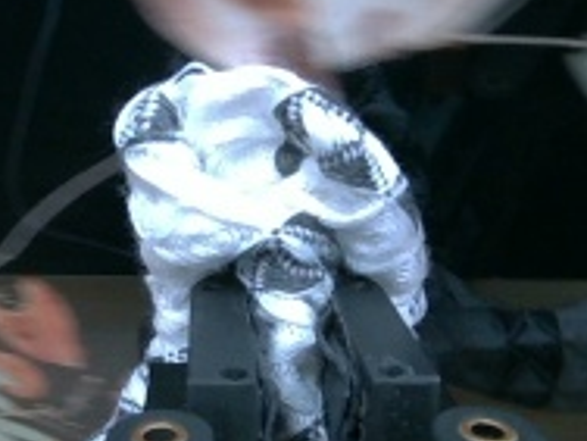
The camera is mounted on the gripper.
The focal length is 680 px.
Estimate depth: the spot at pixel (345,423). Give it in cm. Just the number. 8.1
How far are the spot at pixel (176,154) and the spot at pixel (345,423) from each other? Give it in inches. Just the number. 1.6
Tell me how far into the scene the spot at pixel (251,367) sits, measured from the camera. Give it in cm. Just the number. 7.5
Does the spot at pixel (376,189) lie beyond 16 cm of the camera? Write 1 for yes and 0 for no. 0
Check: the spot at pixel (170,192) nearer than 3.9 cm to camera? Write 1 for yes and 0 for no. 0
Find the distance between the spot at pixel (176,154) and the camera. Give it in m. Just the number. 0.087
